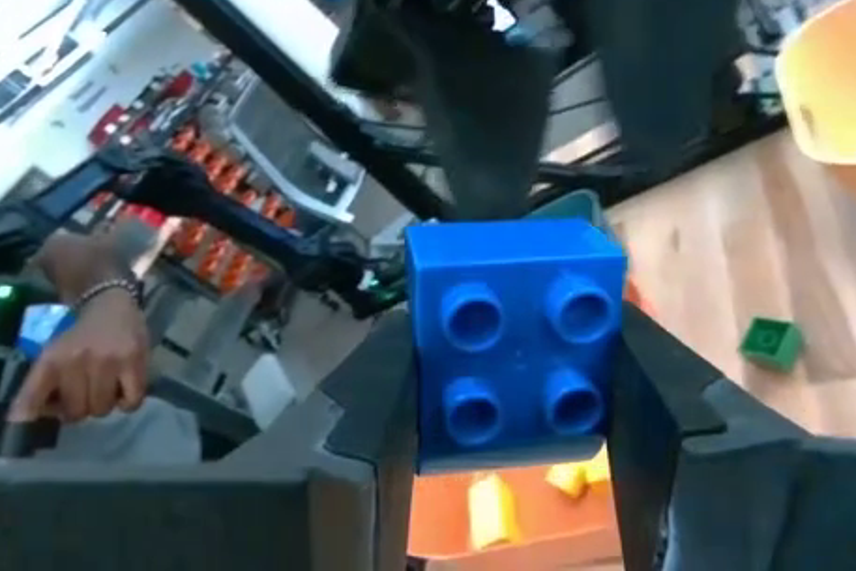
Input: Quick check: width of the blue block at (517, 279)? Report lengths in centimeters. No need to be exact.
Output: 3 centimetres
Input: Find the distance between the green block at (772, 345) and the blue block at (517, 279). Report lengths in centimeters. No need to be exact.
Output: 44 centimetres
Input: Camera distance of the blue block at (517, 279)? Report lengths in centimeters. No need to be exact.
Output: 9 centimetres
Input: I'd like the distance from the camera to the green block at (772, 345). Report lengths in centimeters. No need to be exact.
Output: 45 centimetres
